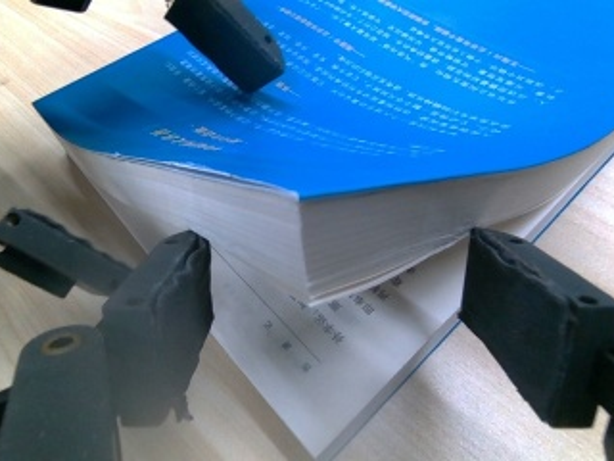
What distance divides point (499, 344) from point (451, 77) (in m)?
0.116

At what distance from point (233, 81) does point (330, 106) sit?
4.1cm

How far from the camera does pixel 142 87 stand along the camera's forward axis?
0.171m

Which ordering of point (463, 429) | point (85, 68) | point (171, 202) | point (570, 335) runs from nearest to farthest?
point (570, 335), point (171, 202), point (463, 429), point (85, 68)

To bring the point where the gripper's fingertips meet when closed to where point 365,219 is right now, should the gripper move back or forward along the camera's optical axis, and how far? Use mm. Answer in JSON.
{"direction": "back", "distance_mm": 31}

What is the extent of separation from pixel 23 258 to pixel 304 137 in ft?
0.294

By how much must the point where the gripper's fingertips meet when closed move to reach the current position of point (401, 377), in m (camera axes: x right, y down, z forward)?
(0.022, 0.038, 0.015)

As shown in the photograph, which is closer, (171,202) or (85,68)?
(171,202)

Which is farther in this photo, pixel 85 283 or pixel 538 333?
pixel 85 283

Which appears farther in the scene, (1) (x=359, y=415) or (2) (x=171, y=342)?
(1) (x=359, y=415)

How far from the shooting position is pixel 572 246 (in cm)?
15.6

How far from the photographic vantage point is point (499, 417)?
125 millimetres

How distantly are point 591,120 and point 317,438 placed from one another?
124 mm

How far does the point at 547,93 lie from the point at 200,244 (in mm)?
135

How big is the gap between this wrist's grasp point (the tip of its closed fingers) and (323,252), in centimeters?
3.2

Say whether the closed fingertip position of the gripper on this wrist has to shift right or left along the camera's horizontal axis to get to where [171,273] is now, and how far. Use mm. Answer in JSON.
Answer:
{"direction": "left", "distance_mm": 31}

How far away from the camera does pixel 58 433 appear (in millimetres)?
44

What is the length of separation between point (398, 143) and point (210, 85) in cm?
8.6

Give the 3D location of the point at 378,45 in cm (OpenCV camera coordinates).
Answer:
(3.1, -8.0, 18.0)

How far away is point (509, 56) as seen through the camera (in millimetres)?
171

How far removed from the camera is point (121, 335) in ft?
0.206

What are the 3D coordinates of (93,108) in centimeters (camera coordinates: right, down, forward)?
(-8.4, -4.8, 16.2)

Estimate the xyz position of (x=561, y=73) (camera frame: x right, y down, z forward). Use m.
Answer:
(0.098, -0.061, 0.162)

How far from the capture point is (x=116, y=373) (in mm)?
64

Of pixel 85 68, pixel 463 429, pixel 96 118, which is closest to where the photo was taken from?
pixel 463 429

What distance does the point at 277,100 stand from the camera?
0.526 ft

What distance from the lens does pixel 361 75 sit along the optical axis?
0.553 feet
